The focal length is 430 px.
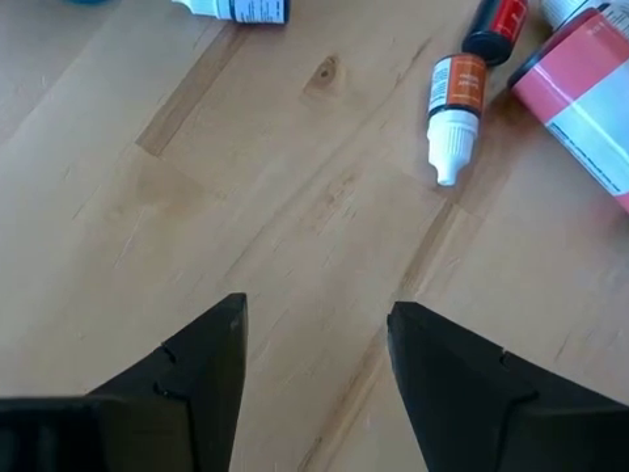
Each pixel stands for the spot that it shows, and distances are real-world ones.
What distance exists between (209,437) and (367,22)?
17.2cm

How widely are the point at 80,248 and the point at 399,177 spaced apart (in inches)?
4.92

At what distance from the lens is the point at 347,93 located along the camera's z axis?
174 mm

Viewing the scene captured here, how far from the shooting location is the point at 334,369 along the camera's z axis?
152mm

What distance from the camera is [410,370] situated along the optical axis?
0.307 feet

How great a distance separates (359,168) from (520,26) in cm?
8.3

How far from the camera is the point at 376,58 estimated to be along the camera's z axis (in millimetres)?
179

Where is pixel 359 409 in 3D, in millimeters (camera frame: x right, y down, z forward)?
(16, 61, 150)

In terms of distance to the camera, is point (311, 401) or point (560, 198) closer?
point (311, 401)

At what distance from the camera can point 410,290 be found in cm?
16.0

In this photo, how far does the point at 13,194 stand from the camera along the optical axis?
6.14 inches

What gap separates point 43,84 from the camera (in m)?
0.166

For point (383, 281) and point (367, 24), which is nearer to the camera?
point (383, 281)

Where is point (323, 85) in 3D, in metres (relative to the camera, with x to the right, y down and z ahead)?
(0.003, -0.061, 0.174)

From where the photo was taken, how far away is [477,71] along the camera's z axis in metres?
0.160

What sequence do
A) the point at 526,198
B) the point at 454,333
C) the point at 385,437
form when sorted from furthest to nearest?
the point at 526,198, the point at 385,437, the point at 454,333

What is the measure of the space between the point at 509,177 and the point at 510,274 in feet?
0.125
